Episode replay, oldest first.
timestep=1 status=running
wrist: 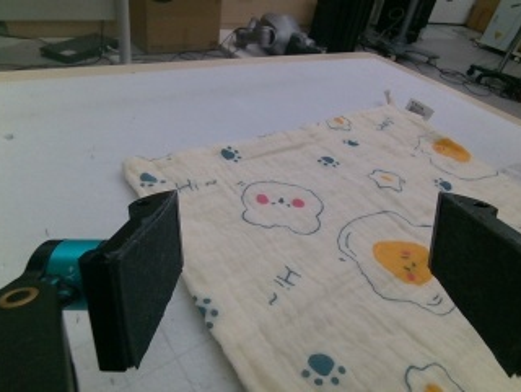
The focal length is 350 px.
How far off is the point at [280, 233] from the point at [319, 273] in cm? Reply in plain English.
Just about 3.5 centimeters.

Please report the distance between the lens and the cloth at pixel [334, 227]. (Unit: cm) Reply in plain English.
22.3 centimeters.

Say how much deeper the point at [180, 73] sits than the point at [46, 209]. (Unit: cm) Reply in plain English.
The point at [180, 73] sits 18.5 centimeters further back.

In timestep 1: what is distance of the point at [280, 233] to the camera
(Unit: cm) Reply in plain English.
Maybe 21.1 centimeters.

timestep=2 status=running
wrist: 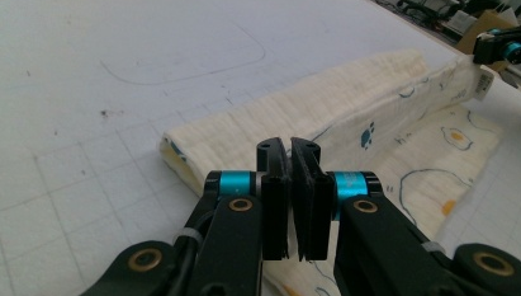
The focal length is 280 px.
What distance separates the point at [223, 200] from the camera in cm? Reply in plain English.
The point at [223, 200] sits about 7.2 centimeters away.

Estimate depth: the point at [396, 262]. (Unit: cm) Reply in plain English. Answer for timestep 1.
It's roughly 20.7 centimeters from the lens.

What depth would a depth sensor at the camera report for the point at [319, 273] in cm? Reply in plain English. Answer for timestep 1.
Looks like 19.1 centimeters.

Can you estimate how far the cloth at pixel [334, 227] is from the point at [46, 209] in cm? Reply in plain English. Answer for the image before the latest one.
Roughly 16.7 centimeters in a straight line.

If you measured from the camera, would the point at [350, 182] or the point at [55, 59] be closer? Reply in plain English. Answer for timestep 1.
The point at [350, 182] is nearer.

